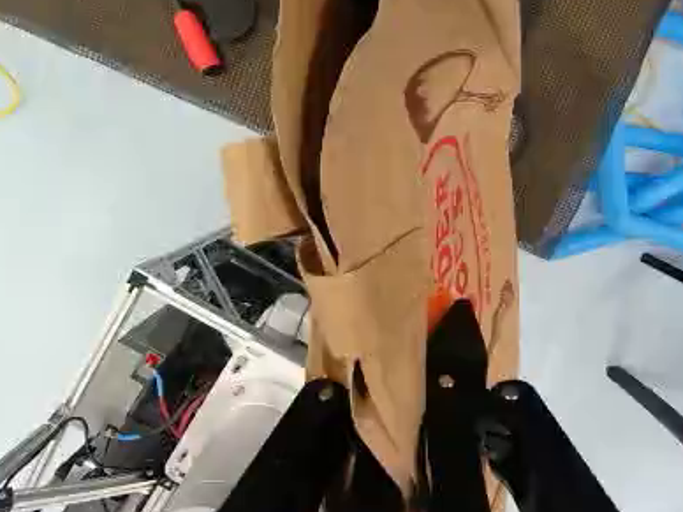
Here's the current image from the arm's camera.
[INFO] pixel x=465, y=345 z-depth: 0.148 metres
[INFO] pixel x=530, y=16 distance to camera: 0.422 metres
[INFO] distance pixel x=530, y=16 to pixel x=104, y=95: 1.085 metres
